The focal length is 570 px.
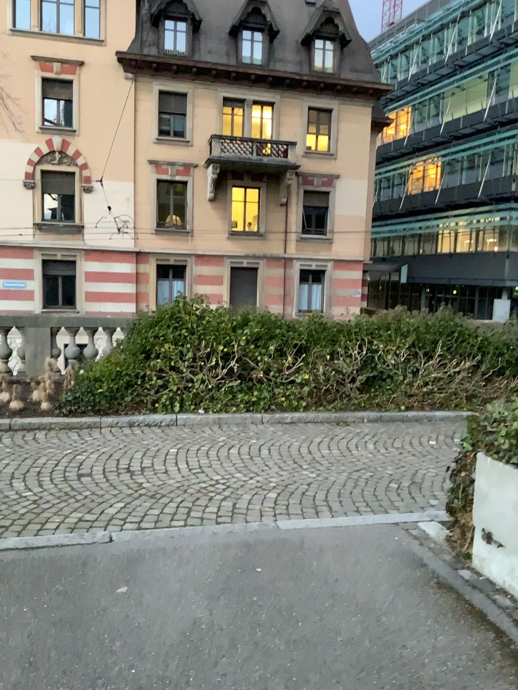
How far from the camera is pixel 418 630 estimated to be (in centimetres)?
266

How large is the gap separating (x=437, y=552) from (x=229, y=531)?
1273 mm

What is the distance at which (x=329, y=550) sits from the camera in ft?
11.1

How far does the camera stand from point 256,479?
184 inches

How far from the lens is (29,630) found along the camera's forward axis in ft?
8.21

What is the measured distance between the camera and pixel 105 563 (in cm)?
315

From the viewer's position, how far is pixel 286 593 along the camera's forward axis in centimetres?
293

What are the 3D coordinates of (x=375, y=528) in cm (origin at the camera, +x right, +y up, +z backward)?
(76, -124, -371)

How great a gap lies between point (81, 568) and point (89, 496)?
1.28 metres

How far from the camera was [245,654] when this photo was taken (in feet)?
7.60

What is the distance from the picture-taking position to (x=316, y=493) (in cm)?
457

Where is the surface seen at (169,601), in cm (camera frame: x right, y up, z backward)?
(-43, -130, -280)

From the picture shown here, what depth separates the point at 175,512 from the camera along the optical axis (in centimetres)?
408

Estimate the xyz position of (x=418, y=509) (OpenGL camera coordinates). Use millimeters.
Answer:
(1235, -1327, -4398)
